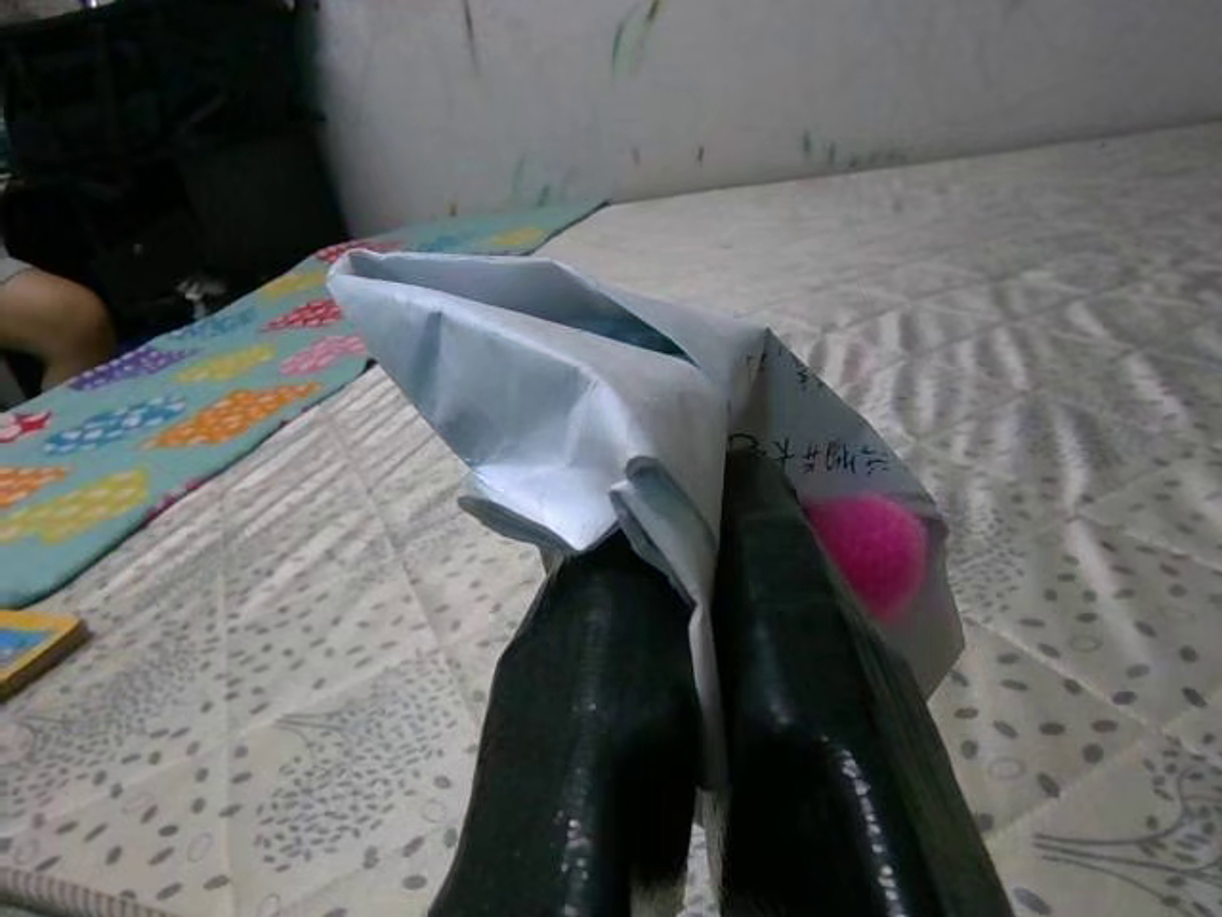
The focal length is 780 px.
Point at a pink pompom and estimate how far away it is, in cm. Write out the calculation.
Position in the image: (871, 535)
Endpoints: (848, 498), (914, 596)
Span in pixels = √((914 - 848)² + (596 - 498)²) = 118 px
Actual span ≈ 1.7 cm
Distance from the camera = focal length · actual span / span in pixels = 780 · 1.7 / 118 = 11.2 cm
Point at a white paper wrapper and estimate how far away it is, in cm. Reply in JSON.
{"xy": [592, 402], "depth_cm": 7.1}
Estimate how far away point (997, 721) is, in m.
0.27
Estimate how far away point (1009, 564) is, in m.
0.34
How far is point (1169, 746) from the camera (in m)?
0.25
